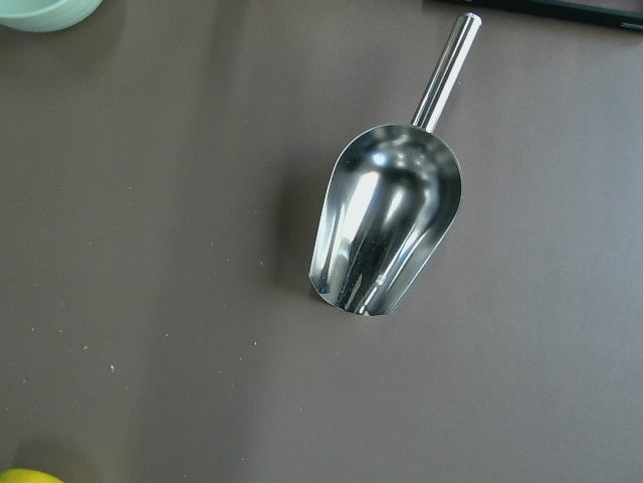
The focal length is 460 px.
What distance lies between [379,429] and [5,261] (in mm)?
326

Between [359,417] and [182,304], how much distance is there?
0.537ft

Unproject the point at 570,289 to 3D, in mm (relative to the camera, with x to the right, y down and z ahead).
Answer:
(197, 39, 370)

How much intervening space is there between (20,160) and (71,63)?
0.09 metres

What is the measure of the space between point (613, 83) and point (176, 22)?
0.38 metres

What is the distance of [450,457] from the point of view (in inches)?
13.91

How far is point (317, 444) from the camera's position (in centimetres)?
35.5

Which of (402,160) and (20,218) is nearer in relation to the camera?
(402,160)

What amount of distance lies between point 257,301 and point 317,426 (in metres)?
0.11

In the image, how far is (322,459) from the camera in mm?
353

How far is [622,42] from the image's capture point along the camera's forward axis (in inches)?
15.69

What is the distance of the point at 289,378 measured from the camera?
0.36 m

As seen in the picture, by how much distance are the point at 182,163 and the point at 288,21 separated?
0.504 ft

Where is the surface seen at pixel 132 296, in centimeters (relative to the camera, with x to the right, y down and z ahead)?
(-15.2, 4.5, 37.0)

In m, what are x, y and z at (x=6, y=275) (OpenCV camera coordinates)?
(-0.254, 0.028, 0.373)

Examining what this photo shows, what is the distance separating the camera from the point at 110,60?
39.7cm

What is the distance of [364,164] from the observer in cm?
35.5

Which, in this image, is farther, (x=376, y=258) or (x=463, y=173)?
(x=463, y=173)

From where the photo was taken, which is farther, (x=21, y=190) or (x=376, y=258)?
(x=21, y=190)

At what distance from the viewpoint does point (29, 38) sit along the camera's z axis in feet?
1.31

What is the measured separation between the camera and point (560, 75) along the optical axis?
15.53 inches
